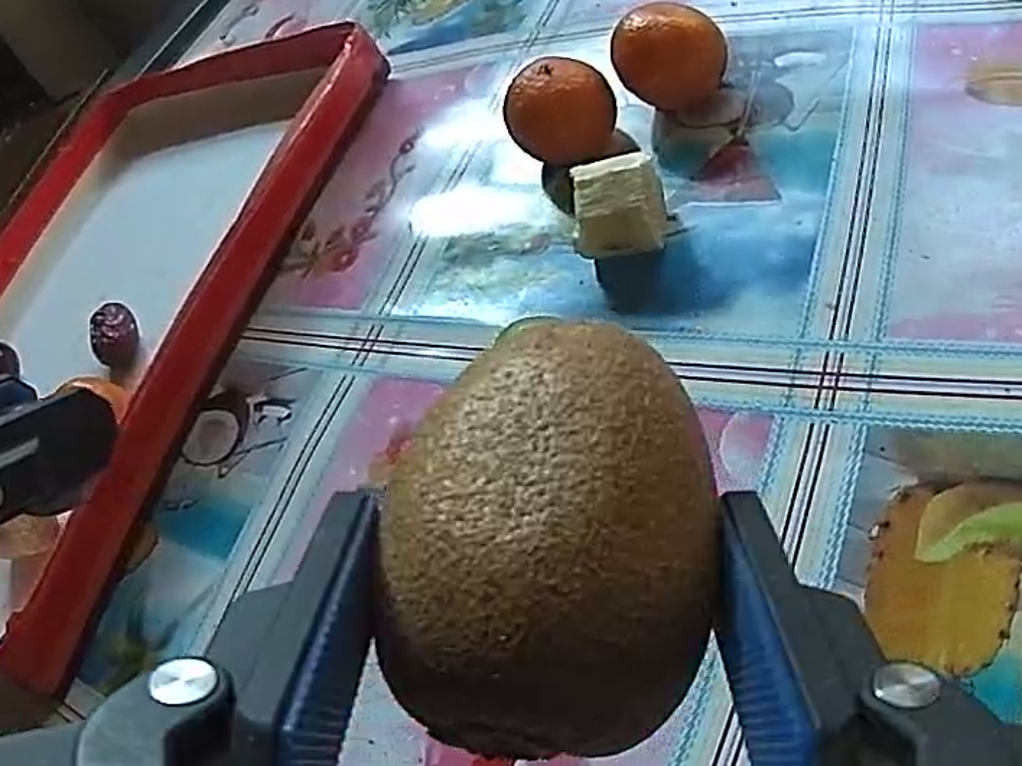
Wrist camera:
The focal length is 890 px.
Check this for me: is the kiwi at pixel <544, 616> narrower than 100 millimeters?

yep

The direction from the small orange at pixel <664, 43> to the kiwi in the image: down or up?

down

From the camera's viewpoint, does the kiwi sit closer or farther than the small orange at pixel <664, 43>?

closer

